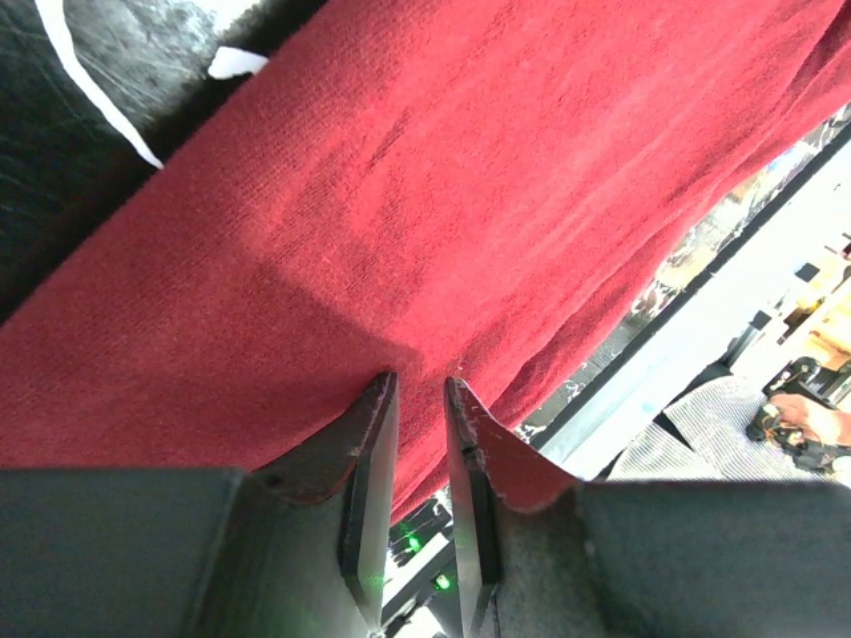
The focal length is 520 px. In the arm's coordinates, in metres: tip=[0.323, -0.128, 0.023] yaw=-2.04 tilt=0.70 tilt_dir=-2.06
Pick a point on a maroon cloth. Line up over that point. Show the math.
Maroon cloth: at (447, 186)
Going straight down, the gripper lands at: (400, 369)
Gap right in the image ≈ 0.012 m
Gap up in the image ≈ 0.061 m
Image right, in the arm's axes = (cos(yaw), sin(yaw)) = (cos(-2.04), sin(-2.04)) = (-0.452, -0.892)
Image up, in the arm's axes = (-sin(yaw), cos(yaw)) = (0.892, -0.452)
Move = gap right × image right + gap up × image up = 0.012 × (-0.452, -0.892) + 0.061 × (0.892, -0.452) = (0.049, -0.038) m
New position = tip + move = (0.323, -0.128) + (0.049, -0.038) = (0.372, -0.166) m
Length of the move = √(0.049² + (-0.038)²) = 0.062 m
Lined up before moving (within 0.02 m)? 0.062 ≥ 0.02, so no
